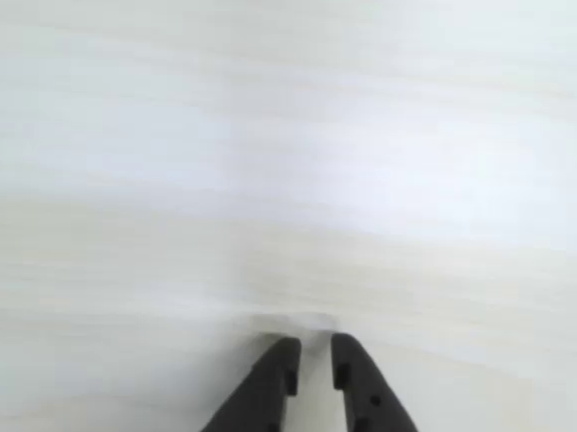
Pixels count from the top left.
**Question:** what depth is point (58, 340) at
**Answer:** The camera is separated from point (58, 340) by 4.4 in.

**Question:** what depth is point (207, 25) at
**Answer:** The camera is separated from point (207, 25) by 4.8 in.

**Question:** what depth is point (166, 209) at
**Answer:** The camera is separated from point (166, 209) by 4.6 in.

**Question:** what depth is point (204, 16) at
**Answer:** The camera is separated from point (204, 16) by 4.8 in.

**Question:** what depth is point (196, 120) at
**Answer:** The camera is separated from point (196, 120) by 4.7 in.

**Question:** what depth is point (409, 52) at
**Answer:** The camera is separated from point (409, 52) by 5.0 in.

